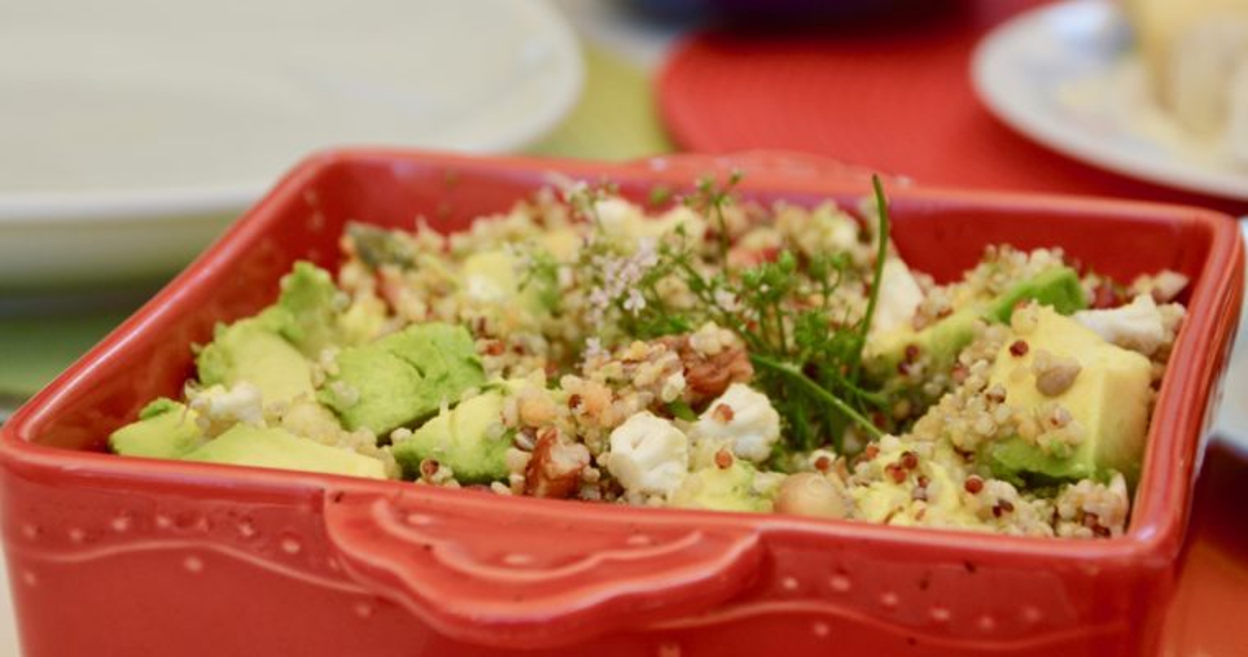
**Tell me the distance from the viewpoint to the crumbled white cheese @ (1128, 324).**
43.9 cm.

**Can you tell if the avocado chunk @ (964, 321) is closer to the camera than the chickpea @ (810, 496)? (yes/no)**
No.

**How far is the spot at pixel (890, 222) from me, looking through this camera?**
49.8 cm.

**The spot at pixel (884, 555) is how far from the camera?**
36.3 cm.

